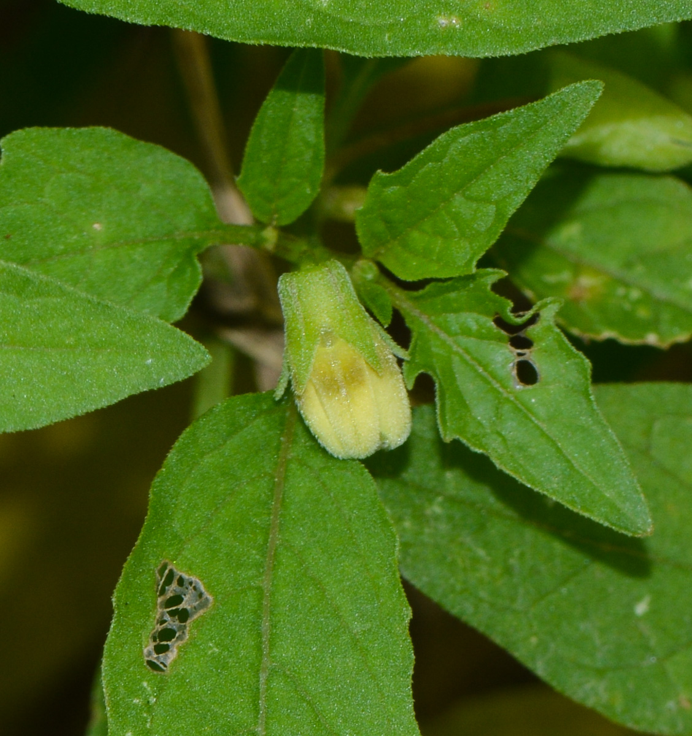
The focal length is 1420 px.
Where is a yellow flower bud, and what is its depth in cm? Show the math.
Location: (341, 365)
Opposite edges: (305, 272), (375, 451)
Apparent span = sqrt((375 - 305)^2 + (451 - 272)^2) = 192 px
Real span: about 1.4 cm
Depth = focal length * real span / apparent span = 1420 * 1.4 / 192 = 10.4 cm
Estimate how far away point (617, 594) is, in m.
0.121
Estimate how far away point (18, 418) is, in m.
0.095
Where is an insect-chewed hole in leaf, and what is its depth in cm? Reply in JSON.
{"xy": [173, 614], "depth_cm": 10.7}
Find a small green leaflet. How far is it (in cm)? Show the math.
Location: (515, 410)
Opposite edges: (396, 288), (645, 533)
Apparent span = sqrt((645 - 396)^2 + (533 - 288)^2) = 349 px
Real span: about 2.6 cm
Depth = focal length * real span / apparent span = 1420 * 2.6 / 349 = 10.6 cm
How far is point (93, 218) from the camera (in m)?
0.106
